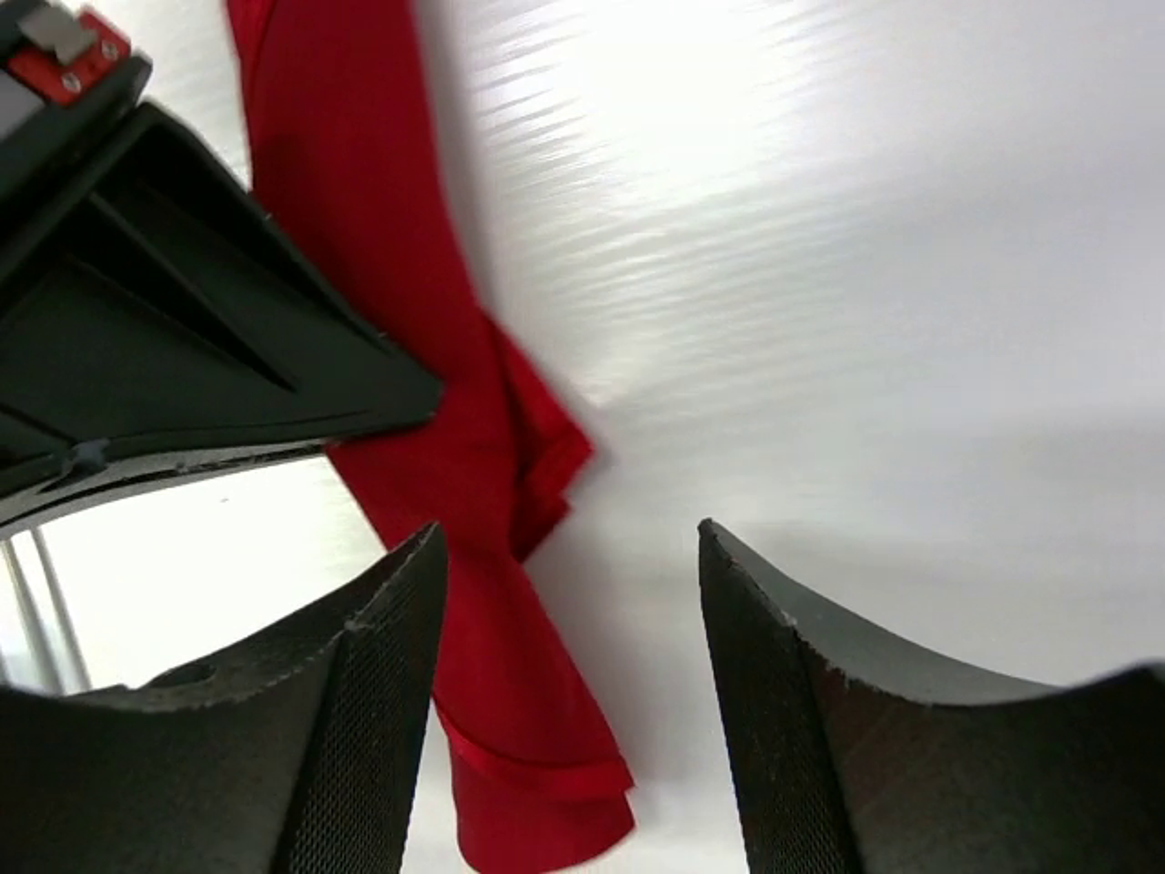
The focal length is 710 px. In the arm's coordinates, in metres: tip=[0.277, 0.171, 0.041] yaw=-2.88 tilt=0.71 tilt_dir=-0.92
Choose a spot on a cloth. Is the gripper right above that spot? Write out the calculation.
Cloth: pixel (334, 81)
Going straight down, the gripper lands at: (614, 490)
Offset right in the image: about -0.069 m
Offset up in the image: about 0.100 m
Image right, in the arm's axes = (cos(yaw), sin(yaw)) = (cos(-2.88), sin(-2.88)) = (-0.966, -0.259)
Image up, in the arm's axes = (-sin(yaw), cos(yaw)) = (0.259, -0.966)
Move = offset right * image right + offset up * image up = -0.069 * (-0.966, -0.259) + 0.100 * (0.259, -0.966) = (0.093, -0.079) m
Goal = tip + move = (0.277, 0.171) + (0.093, -0.079) = (0.370, 0.092) m
Length of the move = sqrt(0.093^2 + (-0.079)^2) = 0.122 m
Lined up (within 0.02 m)? 0.122 >= 0.02, so no
